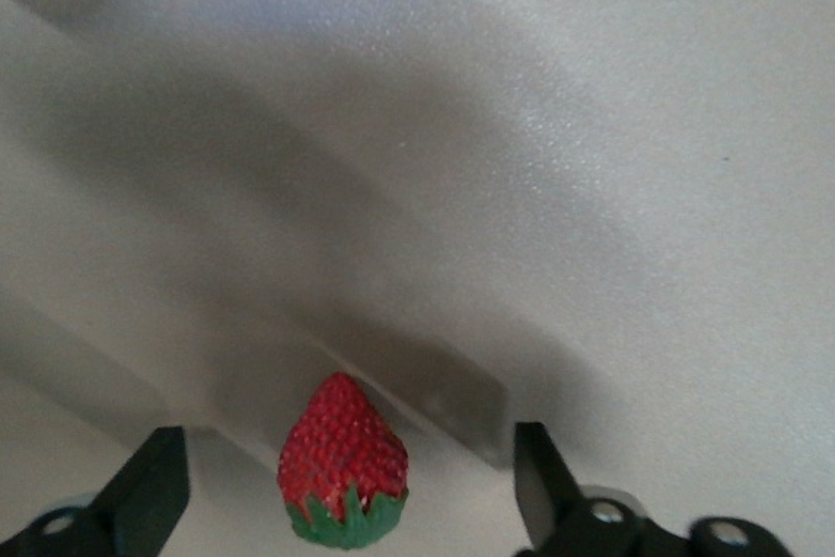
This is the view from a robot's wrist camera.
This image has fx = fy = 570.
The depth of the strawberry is five inches.
